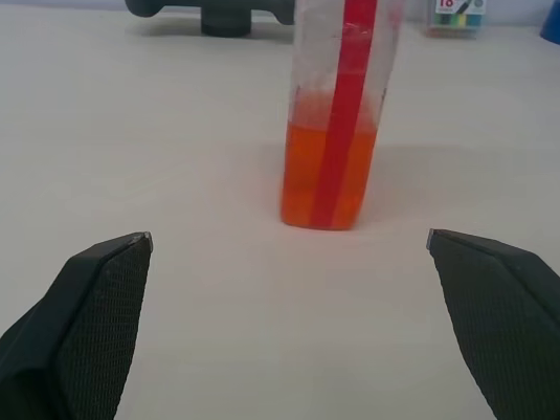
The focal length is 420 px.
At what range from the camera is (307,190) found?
0.20m

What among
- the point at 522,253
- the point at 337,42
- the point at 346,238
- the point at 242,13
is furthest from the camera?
the point at 242,13

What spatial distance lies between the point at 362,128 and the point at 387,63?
0.094 feet

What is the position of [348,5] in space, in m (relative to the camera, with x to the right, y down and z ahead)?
(0.026, -0.078, 0.158)

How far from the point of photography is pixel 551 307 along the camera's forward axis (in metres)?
0.07

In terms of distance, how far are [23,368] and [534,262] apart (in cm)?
8.5

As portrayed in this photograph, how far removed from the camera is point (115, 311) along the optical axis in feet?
0.25

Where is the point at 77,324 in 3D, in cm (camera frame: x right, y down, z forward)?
(-3.1, 1.8, 6.2)

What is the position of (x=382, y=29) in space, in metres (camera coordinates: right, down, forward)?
(0.040, -0.070, 0.162)

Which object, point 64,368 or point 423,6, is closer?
point 64,368

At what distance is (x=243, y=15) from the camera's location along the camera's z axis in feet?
1.59

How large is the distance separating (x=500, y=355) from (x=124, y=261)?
2.91 inches

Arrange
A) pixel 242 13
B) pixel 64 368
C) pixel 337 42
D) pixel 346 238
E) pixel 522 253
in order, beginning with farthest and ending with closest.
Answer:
pixel 242 13 → pixel 346 238 → pixel 337 42 → pixel 522 253 → pixel 64 368

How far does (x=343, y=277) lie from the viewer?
0.642 feet

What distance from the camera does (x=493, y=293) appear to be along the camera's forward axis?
79mm

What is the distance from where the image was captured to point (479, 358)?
82 millimetres

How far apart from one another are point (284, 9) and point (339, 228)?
33.5 cm

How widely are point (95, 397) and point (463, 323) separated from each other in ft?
0.24

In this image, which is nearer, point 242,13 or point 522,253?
point 522,253

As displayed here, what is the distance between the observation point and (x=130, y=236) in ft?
0.32

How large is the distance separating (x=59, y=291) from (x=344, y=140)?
14.4 cm

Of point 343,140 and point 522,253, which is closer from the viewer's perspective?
point 522,253

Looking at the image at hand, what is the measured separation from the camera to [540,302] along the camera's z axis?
0.07 metres
